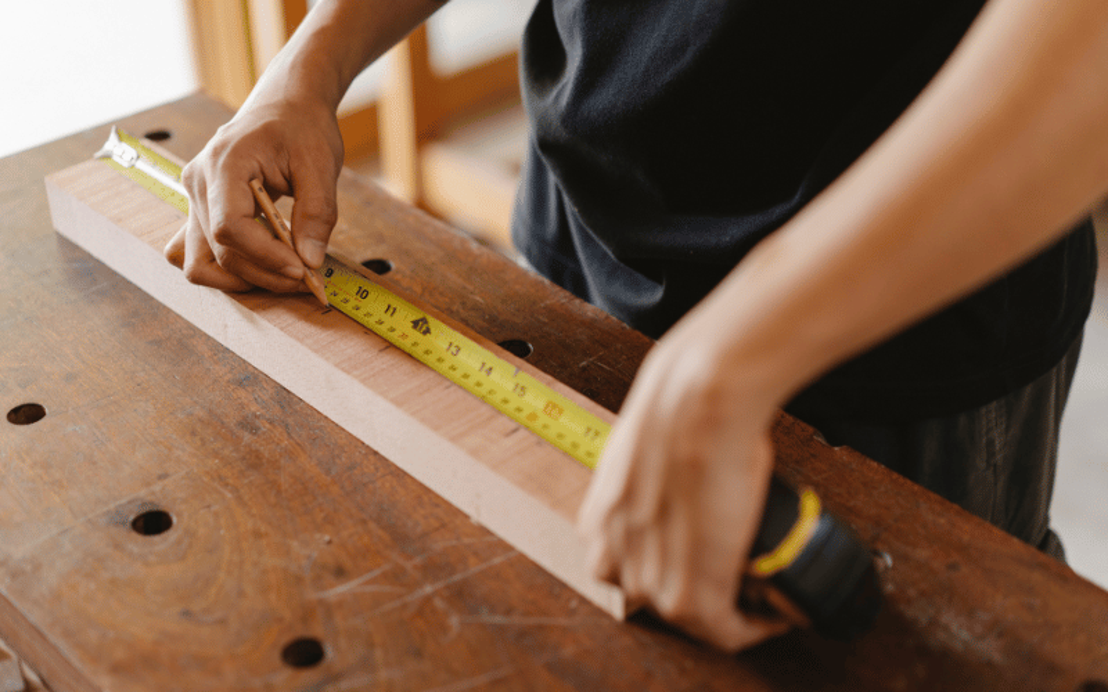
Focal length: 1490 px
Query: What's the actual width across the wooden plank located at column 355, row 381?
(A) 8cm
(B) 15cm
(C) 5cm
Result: (A) 8cm
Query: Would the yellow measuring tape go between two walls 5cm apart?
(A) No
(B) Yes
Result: (B) Yes
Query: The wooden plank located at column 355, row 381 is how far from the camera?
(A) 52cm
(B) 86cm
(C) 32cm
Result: (B) 86cm
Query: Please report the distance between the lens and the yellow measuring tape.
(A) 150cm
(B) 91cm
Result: (B) 91cm
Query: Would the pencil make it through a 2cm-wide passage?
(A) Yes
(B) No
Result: (A) Yes
